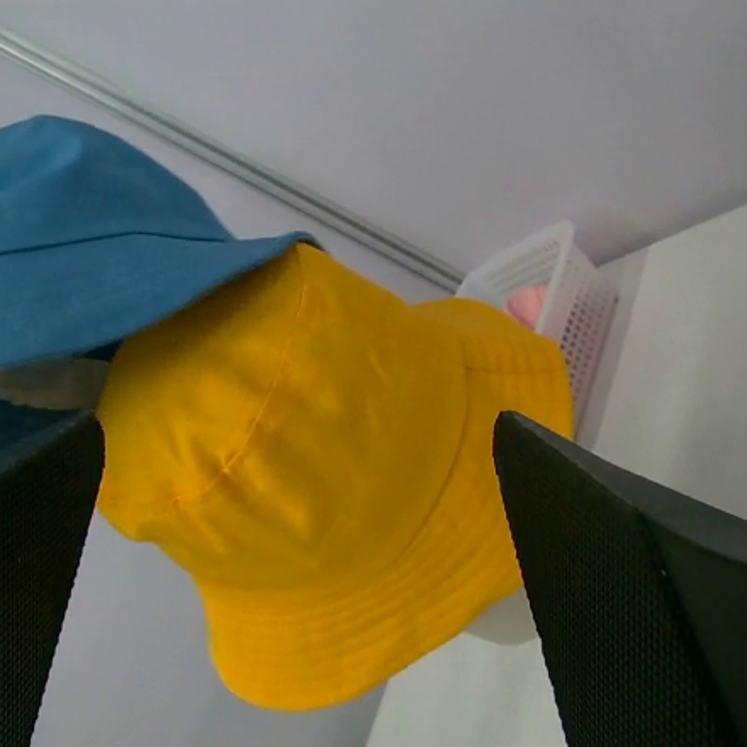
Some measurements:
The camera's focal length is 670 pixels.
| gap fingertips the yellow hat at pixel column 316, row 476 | 4.3 inches. |
